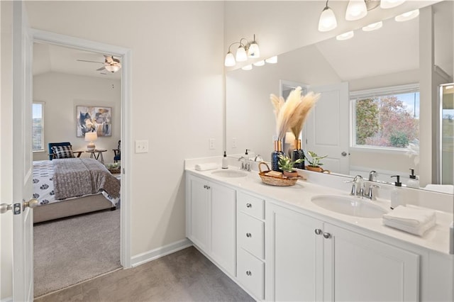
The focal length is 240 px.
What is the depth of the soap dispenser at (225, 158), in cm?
264.8
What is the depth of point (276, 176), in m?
1.838
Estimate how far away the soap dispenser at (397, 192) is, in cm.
133.5
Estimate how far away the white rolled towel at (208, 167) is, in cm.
254.5
